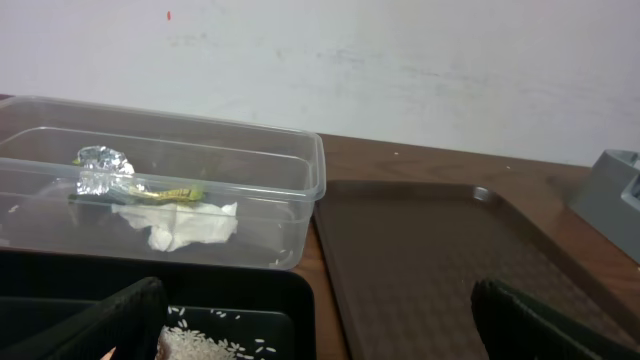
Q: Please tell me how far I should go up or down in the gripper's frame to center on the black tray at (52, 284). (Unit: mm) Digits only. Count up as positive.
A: -110
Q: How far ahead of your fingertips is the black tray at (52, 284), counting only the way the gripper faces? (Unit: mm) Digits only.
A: 117
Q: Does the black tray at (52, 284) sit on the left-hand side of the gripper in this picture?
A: Yes.
